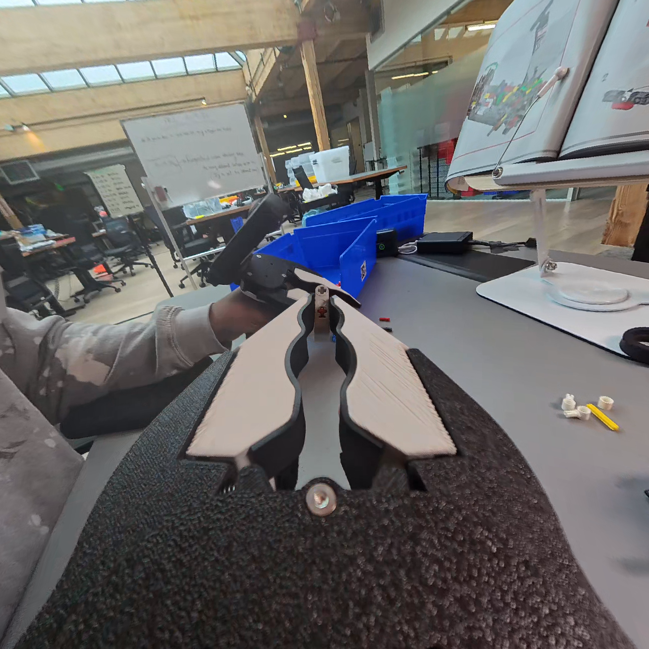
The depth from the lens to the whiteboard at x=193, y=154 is 2.13 m.
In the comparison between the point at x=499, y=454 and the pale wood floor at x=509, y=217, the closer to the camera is the point at x=499, y=454.
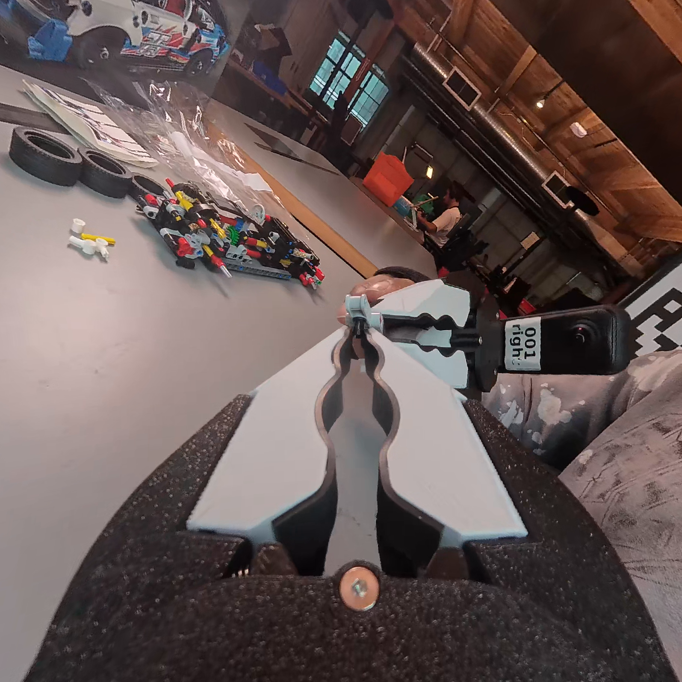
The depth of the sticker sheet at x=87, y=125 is 0.39 m.
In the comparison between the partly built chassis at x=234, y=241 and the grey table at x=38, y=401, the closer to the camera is the grey table.
